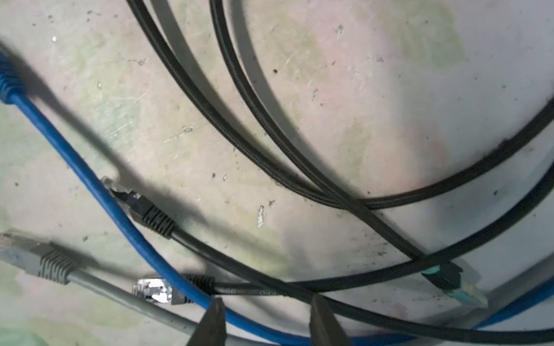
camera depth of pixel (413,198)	143 mm
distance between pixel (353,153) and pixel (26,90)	165 mm
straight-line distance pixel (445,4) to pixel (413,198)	93 mm
